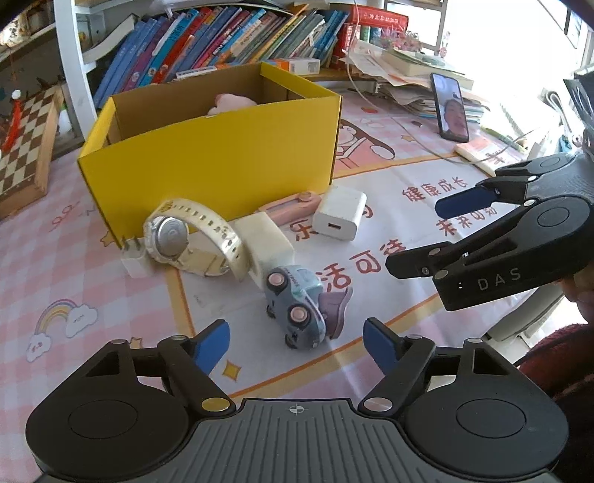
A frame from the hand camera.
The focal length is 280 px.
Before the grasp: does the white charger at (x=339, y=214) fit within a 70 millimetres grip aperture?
Yes
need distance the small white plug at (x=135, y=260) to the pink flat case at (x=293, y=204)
160 millimetres
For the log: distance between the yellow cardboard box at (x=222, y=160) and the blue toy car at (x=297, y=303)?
137 millimetres
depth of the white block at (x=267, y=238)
212 millimetres
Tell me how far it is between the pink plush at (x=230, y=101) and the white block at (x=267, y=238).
230 millimetres
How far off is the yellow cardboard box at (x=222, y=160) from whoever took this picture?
221 millimetres
